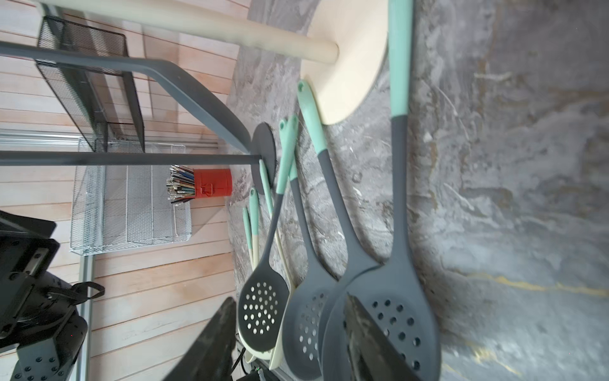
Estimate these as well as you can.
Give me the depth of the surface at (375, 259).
20.1 cm

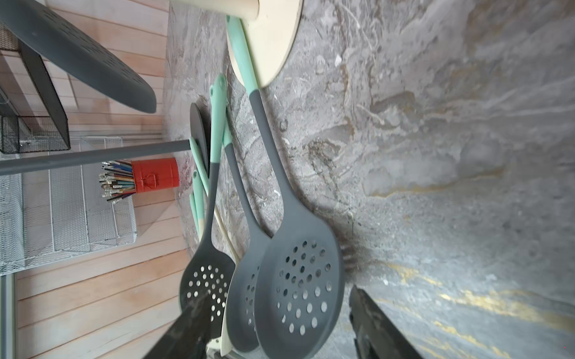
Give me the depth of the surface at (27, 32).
12.4 cm

